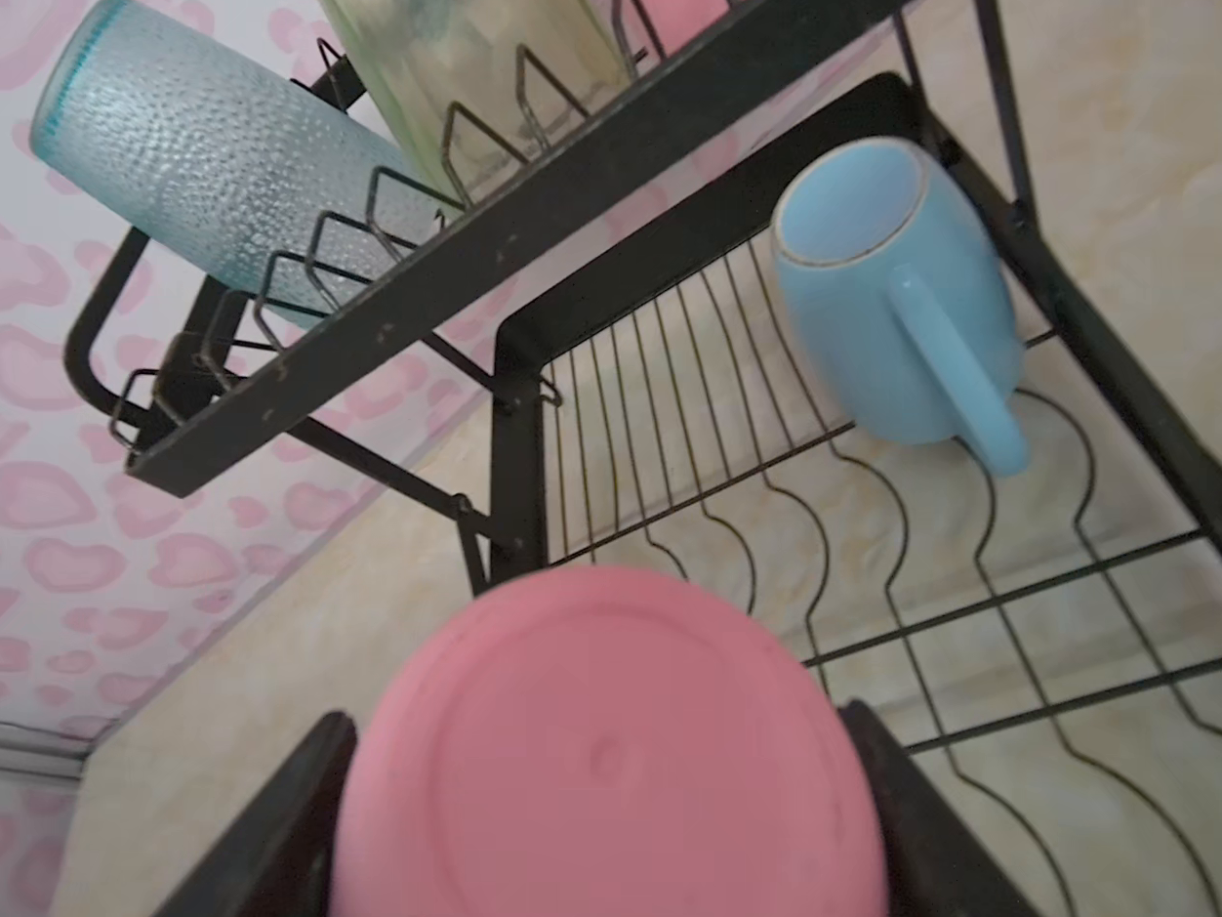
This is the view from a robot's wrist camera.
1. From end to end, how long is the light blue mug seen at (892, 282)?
12.1 cm
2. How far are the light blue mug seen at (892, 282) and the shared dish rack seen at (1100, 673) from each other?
14.1 cm
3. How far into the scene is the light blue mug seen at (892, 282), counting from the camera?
22.9 cm
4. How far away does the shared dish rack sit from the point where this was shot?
22.1 cm
